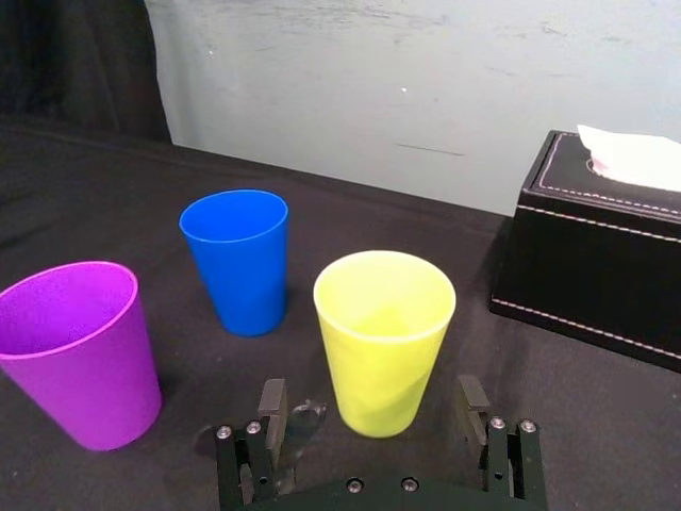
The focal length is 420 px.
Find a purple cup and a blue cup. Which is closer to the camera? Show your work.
Purple cup: pixel (80, 352), depth ≈ 16.5 cm
Blue cup: pixel (239, 259), depth ≈ 23.2 cm
Comparison: 16.5 < 23.2
Closer to the camera: purple cup
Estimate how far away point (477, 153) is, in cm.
65.1
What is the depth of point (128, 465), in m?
0.206
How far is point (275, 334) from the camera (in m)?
0.281
